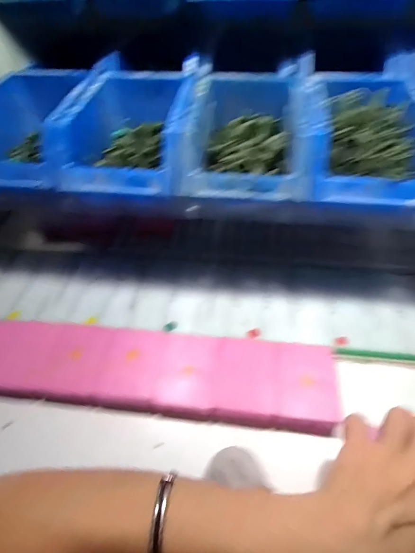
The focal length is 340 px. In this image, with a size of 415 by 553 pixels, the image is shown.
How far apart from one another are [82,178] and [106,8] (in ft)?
1.029

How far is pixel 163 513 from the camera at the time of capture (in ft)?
0.613

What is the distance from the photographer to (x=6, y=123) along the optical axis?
1.292 feet

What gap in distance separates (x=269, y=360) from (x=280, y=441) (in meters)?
0.076

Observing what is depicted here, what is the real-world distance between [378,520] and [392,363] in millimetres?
187

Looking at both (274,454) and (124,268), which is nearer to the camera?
(274,454)

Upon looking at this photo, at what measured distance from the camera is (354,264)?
1.447 feet

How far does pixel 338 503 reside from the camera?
0.206 metres

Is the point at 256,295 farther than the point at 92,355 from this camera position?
Yes

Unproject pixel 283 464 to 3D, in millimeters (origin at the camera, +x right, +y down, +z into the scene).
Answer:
(64, 158, 282)

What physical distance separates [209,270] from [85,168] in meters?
0.195

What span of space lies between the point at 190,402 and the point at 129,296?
0.508ft

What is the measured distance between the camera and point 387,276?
41.8 cm

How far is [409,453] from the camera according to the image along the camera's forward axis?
0.735ft

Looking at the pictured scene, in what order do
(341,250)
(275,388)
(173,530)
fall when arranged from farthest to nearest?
(341,250) > (275,388) > (173,530)

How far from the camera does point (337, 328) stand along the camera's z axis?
1.223ft

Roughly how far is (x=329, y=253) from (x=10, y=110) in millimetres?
440

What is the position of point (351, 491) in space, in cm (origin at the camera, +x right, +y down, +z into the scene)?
(9.0, 13.4, 21.0)

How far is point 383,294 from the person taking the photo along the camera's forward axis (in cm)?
39.8

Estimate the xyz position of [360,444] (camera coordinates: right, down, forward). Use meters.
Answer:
(0.108, 0.118, 0.235)

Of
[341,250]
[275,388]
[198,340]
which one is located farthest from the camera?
[341,250]

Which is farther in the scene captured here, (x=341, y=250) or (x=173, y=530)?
(x=341, y=250)

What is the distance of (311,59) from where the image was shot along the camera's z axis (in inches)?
16.72
